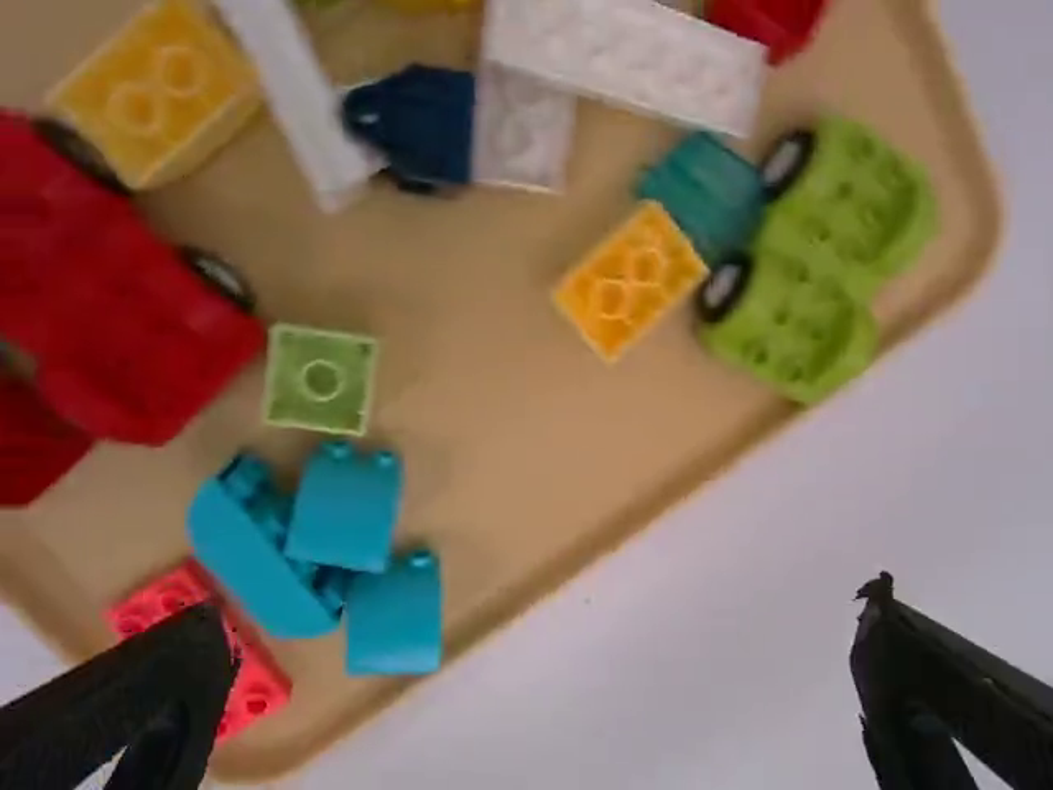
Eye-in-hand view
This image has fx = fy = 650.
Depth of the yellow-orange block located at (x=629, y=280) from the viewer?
21.8 centimeters
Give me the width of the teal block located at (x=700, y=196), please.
4.1 centimeters
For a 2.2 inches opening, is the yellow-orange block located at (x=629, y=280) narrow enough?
yes
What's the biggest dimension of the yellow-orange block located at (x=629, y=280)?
4.9 centimeters
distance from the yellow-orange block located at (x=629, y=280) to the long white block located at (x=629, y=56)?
7.0 centimeters
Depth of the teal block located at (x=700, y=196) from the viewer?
22.4 centimeters
